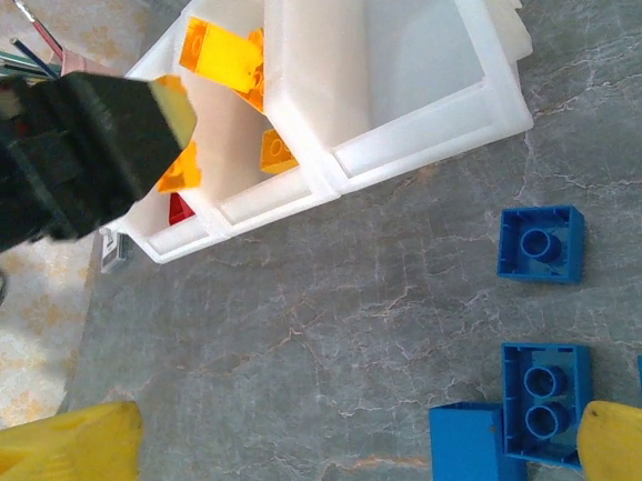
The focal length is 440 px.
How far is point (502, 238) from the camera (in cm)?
20.1
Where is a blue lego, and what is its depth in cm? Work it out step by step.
Location: (541, 240)
Edges: (500, 240), (583, 245)
Size in the image = sqrt((583 - 500)^2 + (245 - 240)^2) = 83 px
Physical size ≈ 3.5 cm
Distance from the camera = focal length * physical size / size in the image = 440 * 3.5 / 83 = 18.6 cm
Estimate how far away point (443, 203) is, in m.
0.253
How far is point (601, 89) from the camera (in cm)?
20.4
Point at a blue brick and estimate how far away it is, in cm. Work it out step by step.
Location: (547, 377)
Edges: (547, 344), (547, 462)
Size in the image = 462 - 344 = 118 px
Physical size ≈ 4.7 cm
Distance from the camera = focal length * physical size / size in the image = 440 * 4.7 / 118 = 17.5 cm
